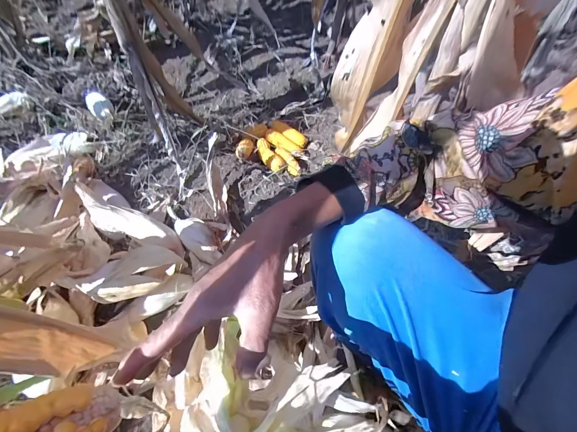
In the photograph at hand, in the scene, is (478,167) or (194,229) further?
(194,229)

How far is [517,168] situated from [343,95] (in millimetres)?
264

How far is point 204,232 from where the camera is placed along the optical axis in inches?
25.99

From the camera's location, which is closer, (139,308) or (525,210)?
(525,210)

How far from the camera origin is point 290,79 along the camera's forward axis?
3.289ft

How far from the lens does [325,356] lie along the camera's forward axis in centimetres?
53.9

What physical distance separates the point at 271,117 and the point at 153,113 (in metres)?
0.410

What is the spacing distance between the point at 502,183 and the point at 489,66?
118 mm

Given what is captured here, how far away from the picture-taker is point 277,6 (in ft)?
4.627

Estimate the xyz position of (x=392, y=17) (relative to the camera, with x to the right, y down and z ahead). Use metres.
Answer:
(0.121, -0.230, 0.320)

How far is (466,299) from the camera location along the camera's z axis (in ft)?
0.955

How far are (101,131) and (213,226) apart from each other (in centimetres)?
45.2

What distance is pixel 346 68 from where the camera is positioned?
38.9 cm

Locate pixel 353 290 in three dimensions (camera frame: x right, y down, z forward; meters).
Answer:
(0.067, 0.078, 0.288)

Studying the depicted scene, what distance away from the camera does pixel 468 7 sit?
286 mm

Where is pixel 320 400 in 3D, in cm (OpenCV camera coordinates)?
(3.5, 20.3, 30.3)

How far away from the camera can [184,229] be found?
65.6 cm

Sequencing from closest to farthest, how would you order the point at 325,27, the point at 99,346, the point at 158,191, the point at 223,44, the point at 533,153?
the point at 533,153, the point at 99,346, the point at 158,191, the point at 223,44, the point at 325,27

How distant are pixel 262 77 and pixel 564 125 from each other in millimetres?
991

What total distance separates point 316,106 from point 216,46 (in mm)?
483

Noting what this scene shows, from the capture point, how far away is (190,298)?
0.208 metres

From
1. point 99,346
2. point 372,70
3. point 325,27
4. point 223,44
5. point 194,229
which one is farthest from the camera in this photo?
point 325,27

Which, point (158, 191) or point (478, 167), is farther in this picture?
point (158, 191)
